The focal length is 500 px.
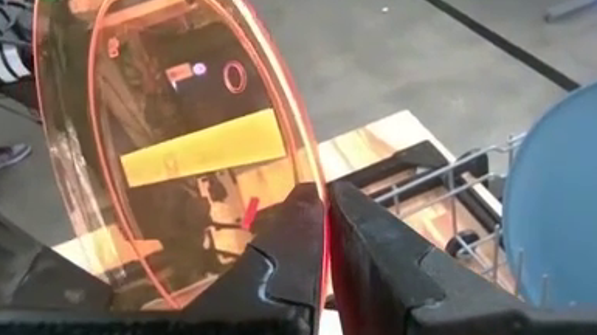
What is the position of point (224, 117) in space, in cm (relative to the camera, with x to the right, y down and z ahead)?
(-2.2, -1.5, 14.8)

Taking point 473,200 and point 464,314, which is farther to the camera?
point 473,200

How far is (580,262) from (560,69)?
2.050 metres

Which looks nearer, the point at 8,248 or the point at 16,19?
the point at 8,248

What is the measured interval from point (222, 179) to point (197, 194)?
1.5 cm

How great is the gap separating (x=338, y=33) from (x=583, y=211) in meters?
2.613

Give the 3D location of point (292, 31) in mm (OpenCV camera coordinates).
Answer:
(-40, -852, 3097)

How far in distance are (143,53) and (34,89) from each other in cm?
32.6

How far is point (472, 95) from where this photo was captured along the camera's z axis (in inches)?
87.59

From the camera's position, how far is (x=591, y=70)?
2168mm

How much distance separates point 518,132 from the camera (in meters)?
1.981

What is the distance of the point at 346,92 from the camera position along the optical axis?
2.469 m

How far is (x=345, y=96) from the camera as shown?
2437 mm

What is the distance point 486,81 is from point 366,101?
548 millimetres

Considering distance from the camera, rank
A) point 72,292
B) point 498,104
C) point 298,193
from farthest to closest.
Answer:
point 498,104
point 72,292
point 298,193

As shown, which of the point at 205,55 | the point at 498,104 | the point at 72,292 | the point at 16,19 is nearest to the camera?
the point at 205,55

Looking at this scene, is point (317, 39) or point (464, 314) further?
point (317, 39)

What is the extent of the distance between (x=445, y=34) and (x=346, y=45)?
0.540 metres

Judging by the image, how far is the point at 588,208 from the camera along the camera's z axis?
0.461 metres

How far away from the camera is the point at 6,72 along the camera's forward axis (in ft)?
1.325

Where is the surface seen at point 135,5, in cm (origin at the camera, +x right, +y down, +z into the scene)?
(-5.1, -5.1, 15.2)

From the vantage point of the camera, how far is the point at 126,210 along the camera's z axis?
0.193m

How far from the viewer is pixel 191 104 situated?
6.12 inches
